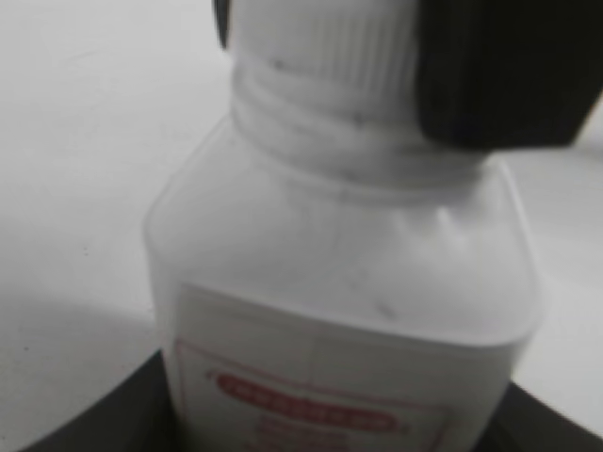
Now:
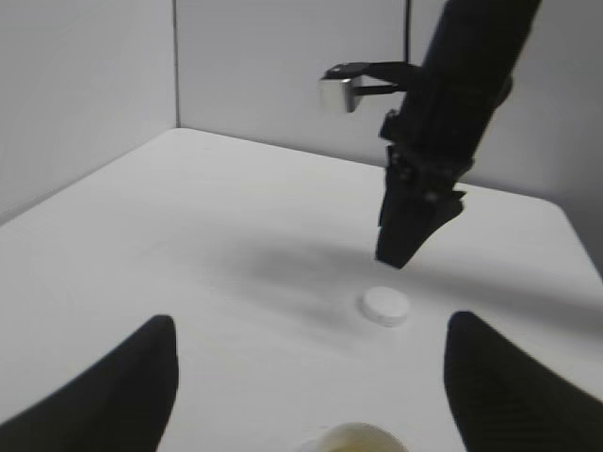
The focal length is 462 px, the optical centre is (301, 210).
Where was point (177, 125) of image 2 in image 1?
out of view
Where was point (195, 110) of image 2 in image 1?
out of view
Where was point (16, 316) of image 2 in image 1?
out of view
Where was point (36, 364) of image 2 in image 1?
out of view
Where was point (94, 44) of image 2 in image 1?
out of view
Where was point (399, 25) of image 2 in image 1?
out of view
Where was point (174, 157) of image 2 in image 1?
out of view
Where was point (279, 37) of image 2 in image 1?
out of view
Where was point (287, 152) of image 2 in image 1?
out of view
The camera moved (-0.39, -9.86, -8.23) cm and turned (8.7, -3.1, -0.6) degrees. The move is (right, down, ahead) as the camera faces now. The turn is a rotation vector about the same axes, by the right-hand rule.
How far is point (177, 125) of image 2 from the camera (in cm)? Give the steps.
In image 1: out of view, so can't triangulate
Depth by eye ≈ 75.9 cm
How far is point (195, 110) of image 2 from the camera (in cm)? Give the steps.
In image 1: out of view, so can't triangulate
Depth by eye ≈ 74.8 cm
